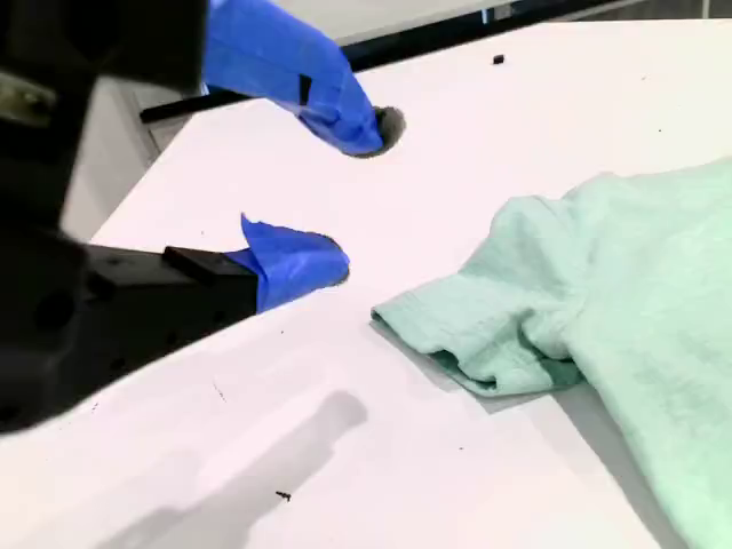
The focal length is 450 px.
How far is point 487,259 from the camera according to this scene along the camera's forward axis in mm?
287

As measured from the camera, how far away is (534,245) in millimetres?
271

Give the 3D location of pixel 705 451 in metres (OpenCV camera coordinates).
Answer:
(0.133, 0.067, 0.176)

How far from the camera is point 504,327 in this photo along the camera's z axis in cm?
24.4

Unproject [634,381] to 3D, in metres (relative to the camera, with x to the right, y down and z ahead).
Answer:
(0.119, 0.045, 0.201)

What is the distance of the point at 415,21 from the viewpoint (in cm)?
128.1

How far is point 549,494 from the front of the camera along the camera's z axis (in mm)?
189

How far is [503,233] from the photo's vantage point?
28.6 cm

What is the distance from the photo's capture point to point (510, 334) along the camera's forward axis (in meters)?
0.244

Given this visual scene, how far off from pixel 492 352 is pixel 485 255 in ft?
0.234

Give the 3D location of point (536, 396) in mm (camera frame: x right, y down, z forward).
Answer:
(86, 59, 230)

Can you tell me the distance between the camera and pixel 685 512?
16.3cm

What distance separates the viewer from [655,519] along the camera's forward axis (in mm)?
173
